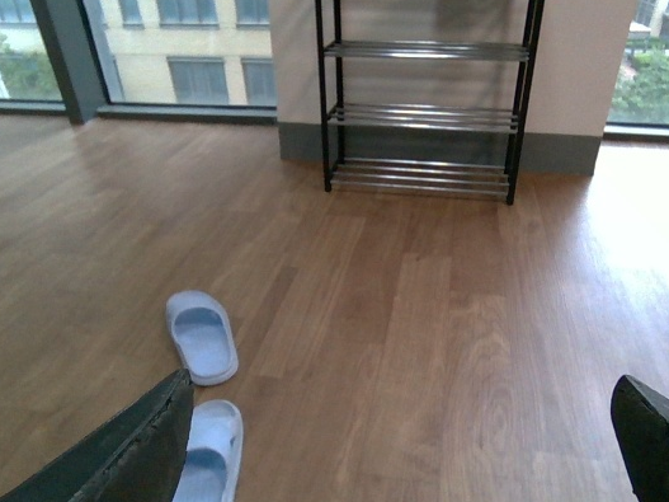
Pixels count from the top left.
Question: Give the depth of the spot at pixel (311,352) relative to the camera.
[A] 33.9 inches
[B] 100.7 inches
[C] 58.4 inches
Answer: [A] 33.9 inches

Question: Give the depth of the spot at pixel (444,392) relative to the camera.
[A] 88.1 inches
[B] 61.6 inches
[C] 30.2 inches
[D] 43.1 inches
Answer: [C] 30.2 inches

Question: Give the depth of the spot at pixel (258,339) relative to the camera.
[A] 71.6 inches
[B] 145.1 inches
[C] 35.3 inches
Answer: [C] 35.3 inches

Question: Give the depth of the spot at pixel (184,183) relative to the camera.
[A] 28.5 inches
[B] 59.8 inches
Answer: [B] 59.8 inches

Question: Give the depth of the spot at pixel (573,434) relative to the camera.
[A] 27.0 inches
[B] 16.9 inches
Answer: [A] 27.0 inches

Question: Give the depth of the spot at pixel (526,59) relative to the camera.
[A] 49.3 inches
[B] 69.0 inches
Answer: [A] 49.3 inches

